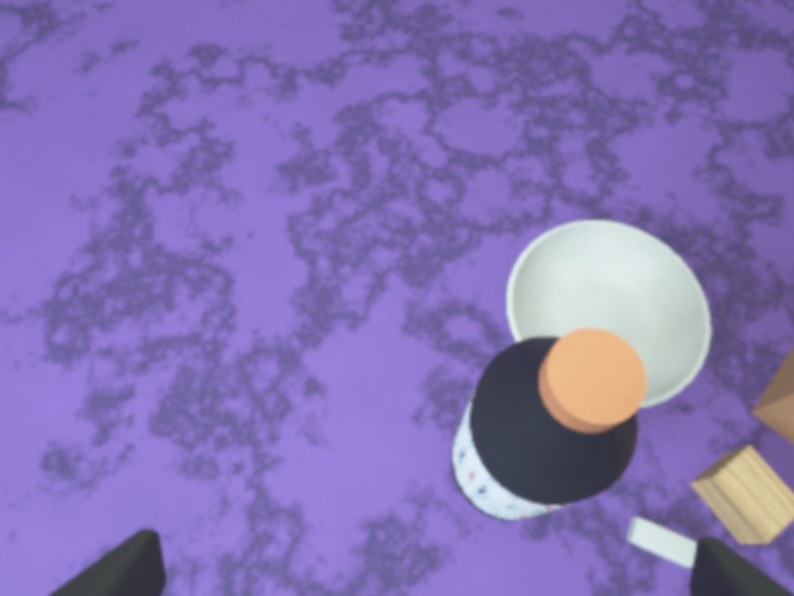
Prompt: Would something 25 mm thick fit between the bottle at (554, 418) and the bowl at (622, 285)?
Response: No.

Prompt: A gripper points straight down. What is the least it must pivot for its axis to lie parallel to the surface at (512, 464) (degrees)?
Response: 27 deg.

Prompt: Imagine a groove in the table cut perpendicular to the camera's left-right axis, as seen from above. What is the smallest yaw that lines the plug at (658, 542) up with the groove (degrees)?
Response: 64 deg.

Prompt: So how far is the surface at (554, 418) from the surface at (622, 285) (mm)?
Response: 221 mm.

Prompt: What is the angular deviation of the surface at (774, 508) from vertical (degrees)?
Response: 90 deg.

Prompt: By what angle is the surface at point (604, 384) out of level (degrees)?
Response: 0 deg.

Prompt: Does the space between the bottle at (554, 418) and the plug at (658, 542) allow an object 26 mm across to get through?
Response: Yes.

